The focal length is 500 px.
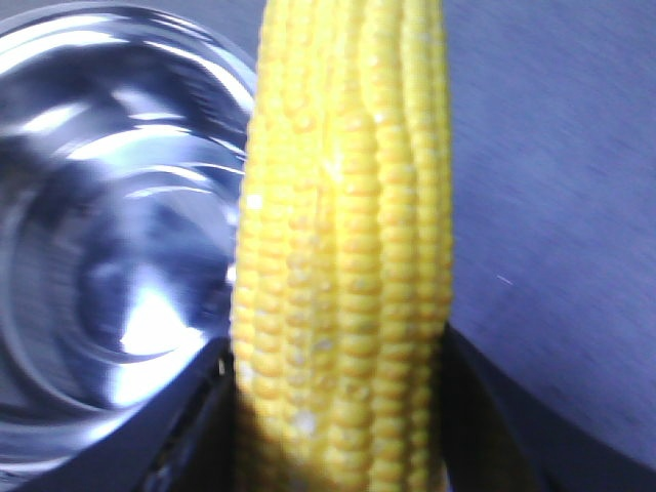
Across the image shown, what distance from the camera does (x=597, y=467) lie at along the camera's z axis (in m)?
0.06

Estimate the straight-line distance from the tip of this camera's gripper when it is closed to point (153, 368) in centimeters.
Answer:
20.9

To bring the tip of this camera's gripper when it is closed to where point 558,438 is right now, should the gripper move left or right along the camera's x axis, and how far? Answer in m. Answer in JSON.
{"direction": "right", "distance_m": 0.029}

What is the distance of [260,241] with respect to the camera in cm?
9.1

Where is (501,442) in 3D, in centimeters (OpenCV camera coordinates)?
(2.5, 3.0, 7.3)

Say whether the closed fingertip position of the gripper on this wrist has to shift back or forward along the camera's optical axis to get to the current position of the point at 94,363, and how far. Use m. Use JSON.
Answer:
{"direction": "forward", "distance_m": 0.178}

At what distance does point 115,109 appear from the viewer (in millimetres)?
316

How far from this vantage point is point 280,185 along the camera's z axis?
0.09 m

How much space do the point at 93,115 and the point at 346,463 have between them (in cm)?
29.9

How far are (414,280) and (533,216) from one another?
30.0 cm

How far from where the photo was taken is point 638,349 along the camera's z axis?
319mm

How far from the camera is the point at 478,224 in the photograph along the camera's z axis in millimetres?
359

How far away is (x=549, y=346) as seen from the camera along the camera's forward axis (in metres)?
0.33

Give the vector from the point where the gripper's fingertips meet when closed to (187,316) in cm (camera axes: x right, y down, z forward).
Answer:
(-8.6, 1.7, 18.8)

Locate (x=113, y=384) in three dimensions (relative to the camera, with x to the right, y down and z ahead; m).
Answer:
(-0.120, 0.085, 0.288)

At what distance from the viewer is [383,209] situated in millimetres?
88

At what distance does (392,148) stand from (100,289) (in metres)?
0.28

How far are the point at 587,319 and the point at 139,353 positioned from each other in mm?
280

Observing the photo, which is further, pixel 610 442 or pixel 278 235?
pixel 610 442

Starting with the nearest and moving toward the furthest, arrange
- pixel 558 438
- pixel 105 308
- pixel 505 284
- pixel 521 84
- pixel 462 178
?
pixel 558 438 < pixel 105 308 < pixel 505 284 < pixel 462 178 < pixel 521 84

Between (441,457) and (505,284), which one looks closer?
(441,457)

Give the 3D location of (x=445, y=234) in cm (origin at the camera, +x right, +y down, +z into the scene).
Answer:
(2.3, 0.0, 9.5)

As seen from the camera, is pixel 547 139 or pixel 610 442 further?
pixel 547 139

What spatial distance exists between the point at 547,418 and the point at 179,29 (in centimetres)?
27.3

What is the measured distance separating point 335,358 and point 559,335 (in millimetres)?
288

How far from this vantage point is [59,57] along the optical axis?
0.953 feet

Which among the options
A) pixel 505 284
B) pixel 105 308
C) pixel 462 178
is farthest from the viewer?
pixel 462 178
